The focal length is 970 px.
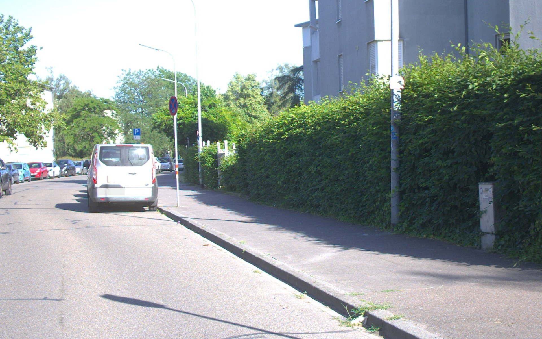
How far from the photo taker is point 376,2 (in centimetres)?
3382

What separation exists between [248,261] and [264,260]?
481mm

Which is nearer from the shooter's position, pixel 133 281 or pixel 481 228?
pixel 133 281

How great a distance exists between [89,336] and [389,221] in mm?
9743

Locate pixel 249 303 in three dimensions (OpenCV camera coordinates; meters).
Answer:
(-0.20, 1.42, 10.01)

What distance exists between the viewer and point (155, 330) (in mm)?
8514

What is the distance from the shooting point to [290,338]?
8173 millimetres

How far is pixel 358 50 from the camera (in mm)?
36293

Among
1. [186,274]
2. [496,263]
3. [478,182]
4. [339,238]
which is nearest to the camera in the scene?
[496,263]

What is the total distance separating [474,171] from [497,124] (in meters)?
1.05

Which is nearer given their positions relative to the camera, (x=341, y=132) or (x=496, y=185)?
(x=496, y=185)

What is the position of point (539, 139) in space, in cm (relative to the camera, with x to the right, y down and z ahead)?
(317, -30, 1133)

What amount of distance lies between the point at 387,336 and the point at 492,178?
5.85 metres

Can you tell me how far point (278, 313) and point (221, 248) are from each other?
6.87 m

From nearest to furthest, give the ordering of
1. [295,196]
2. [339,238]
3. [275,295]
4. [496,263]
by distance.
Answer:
1. [275,295]
2. [496,263]
3. [339,238]
4. [295,196]

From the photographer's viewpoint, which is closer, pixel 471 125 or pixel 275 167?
pixel 471 125

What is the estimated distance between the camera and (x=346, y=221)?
19.1m

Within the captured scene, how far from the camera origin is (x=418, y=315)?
837cm

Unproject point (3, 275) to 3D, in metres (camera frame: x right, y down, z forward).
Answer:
(-3.45, 1.41, 12.56)

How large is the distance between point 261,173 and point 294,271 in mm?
17164

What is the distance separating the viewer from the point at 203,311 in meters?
9.51

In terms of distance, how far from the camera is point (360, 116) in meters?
19.3

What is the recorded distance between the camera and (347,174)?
19773 mm
